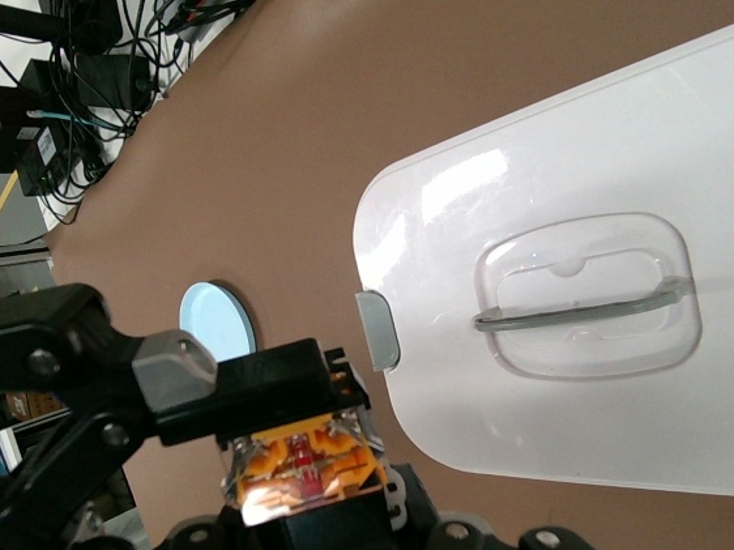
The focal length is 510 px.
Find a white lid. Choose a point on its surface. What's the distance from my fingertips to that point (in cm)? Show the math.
Where the fingertips would meet: at (332, 487), depth ≈ 16.4 cm
White lid: at (596, 224), depth ≈ 28.8 cm
Forward = object depth - fingertip depth = 28.8 - 16.4 = 12.4 cm
Right of the fingertips ≈ 14.2 cm
Down from the fingertips ≈ -10.5 cm
Total distance = √(forward² + right² + down²) = √(12.4² + 14.2² + (-10.5)²) = 21.6 cm
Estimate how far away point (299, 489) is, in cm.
10.9
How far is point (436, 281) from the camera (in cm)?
36.2
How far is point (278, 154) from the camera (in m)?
0.643
